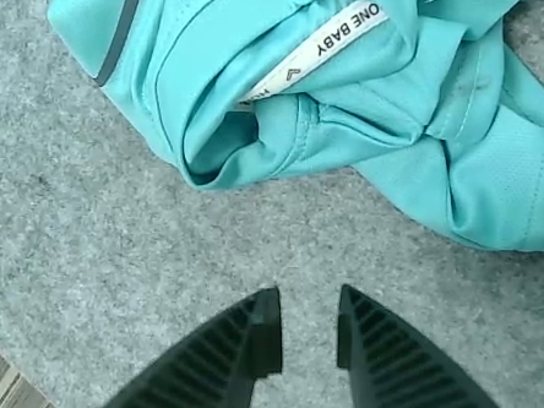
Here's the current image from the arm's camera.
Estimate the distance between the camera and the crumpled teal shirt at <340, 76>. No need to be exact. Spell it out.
one hundred eighty-one millimetres
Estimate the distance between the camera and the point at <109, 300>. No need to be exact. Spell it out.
two hundred fifty-one millimetres
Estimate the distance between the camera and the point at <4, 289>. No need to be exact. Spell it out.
two hundred sixty-five millimetres
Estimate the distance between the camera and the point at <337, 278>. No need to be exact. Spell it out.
two hundred twenty-one millimetres
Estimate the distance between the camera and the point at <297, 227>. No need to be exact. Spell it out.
two hundred twenty-six millimetres
